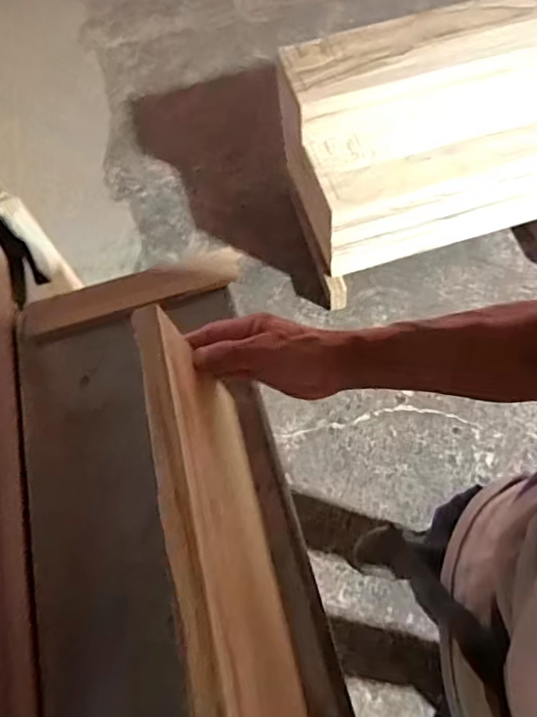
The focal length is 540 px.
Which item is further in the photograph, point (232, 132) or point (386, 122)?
point (232, 132)

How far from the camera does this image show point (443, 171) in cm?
116.4

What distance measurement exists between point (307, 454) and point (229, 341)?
966 mm

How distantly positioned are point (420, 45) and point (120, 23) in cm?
121.7

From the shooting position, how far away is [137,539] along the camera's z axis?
551 millimetres

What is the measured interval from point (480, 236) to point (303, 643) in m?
1.219

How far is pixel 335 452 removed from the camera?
1.353 meters

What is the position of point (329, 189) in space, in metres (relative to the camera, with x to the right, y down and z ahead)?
(0.137, -0.382, 1.187)

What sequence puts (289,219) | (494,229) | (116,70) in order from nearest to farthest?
(494,229) < (289,219) < (116,70)

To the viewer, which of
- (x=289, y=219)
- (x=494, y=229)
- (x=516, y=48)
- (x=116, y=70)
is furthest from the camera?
(x=116, y=70)

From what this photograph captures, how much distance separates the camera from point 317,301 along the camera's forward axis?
1.496 meters

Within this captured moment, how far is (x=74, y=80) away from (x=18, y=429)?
5.488 ft

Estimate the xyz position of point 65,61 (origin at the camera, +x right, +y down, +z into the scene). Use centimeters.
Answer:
(-69.4, -101.6, 181.8)

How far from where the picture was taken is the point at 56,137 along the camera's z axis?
1.842m

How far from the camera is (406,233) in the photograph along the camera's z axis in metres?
1.313

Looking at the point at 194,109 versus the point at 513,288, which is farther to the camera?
the point at 194,109

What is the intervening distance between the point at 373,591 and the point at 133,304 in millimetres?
919

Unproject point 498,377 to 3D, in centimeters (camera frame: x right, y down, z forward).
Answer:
(17.7, 1.4, 40.8)

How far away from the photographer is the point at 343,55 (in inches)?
45.11

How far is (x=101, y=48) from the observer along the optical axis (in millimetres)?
1815

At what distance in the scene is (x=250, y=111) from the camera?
1.669 m

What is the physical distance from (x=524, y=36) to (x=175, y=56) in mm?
1200

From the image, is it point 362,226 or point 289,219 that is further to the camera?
point 289,219
